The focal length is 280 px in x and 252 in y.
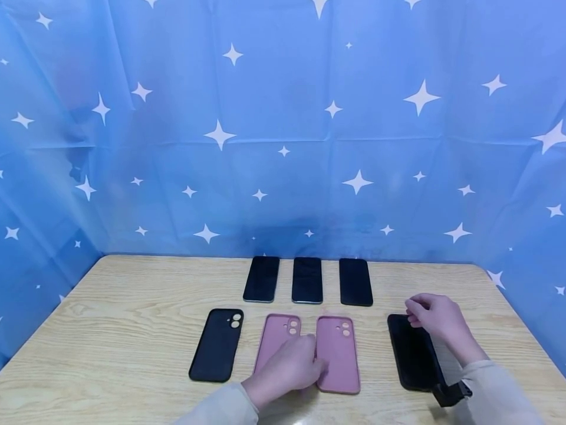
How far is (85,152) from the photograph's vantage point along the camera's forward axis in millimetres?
598

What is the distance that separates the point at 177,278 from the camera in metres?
0.677

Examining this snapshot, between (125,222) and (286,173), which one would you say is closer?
(286,173)

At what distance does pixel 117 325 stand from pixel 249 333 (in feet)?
0.883

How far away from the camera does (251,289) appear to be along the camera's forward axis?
640mm

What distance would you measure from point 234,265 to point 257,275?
0.075 metres

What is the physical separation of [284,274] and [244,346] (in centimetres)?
20.4

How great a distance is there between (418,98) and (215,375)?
0.642 m

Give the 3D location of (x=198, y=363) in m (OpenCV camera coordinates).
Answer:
(-0.149, 0.297, 0.497)

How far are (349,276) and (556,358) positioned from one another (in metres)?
0.399

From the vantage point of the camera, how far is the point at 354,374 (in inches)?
18.94

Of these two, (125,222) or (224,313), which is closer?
(224,313)

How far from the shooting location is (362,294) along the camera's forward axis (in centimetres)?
62.0

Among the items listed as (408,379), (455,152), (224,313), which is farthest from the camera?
(224,313)

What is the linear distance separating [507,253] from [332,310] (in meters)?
0.426

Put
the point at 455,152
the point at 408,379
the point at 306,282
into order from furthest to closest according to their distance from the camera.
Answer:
the point at 306,282 > the point at 455,152 > the point at 408,379

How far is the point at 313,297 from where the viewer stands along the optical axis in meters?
0.617

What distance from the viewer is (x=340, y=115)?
1.703ft

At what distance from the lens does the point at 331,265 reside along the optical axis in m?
0.703

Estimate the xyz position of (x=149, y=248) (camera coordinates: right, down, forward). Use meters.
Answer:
(-0.349, 0.104, 0.737)

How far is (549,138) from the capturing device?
46.9 cm

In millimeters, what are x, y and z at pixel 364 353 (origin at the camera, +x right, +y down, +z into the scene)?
(152, 291, 514)
